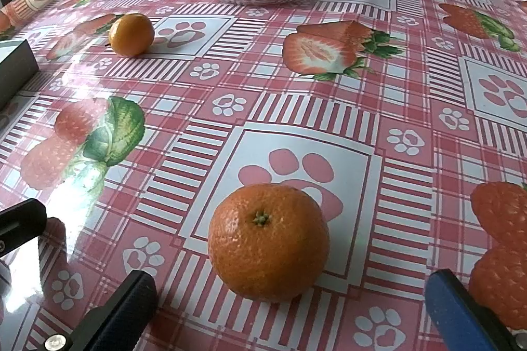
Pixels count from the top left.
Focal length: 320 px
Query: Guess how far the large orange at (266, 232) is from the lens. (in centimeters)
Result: 9 centimeters
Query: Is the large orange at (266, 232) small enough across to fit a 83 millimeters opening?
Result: Yes
